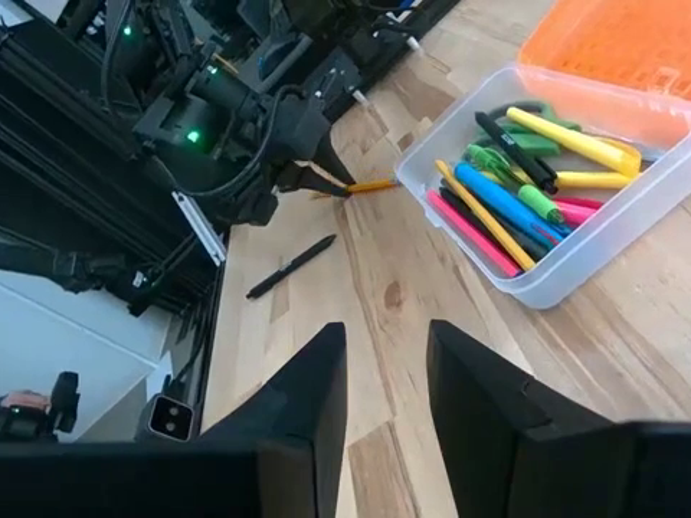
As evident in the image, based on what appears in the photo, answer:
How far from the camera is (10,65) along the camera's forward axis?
25.05 inches

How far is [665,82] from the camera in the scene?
0.971ft

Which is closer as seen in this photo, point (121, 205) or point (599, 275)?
point (599, 275)

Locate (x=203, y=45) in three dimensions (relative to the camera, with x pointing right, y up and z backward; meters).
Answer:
(-0.127, 0.191, -0.414)

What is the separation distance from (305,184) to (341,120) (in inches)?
9.98

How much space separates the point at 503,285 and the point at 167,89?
33.1 cm

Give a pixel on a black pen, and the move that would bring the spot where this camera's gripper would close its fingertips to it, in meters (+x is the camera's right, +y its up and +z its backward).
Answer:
[290, 269], offset (-0.072, 0.006, -0.422)

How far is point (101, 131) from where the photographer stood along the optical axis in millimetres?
695

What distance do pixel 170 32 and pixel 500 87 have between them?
0.288m

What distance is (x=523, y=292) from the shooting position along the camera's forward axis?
24.9 cm

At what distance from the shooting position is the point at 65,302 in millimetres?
3017

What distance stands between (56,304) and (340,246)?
3111 millimetres

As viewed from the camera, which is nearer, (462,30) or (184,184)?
(184,184)

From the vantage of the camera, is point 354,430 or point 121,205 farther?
point 121,205

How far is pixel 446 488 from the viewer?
24.6 cm

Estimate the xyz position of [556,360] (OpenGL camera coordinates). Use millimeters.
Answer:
(111, -53, -245)

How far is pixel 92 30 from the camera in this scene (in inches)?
139.41

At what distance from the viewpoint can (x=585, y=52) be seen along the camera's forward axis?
0.371 m
